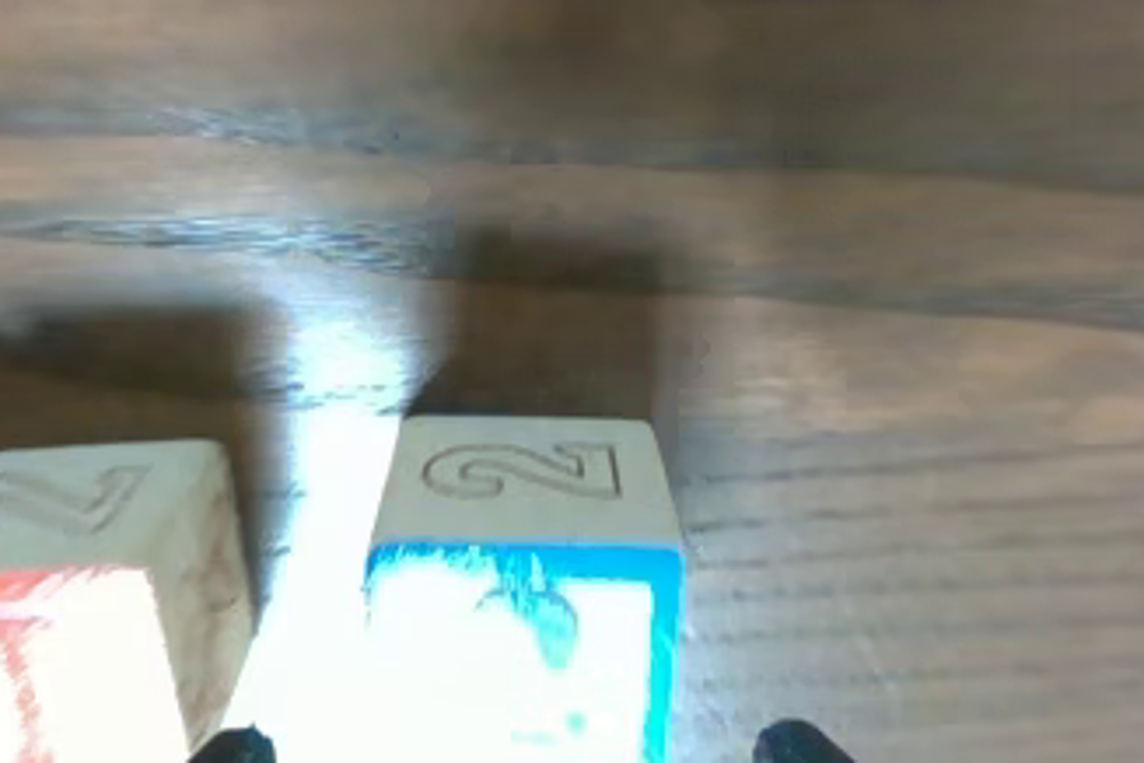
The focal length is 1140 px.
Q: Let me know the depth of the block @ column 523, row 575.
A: About 0.104 metres.
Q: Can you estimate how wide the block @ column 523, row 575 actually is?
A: About 0.029 metres, judging by the image.
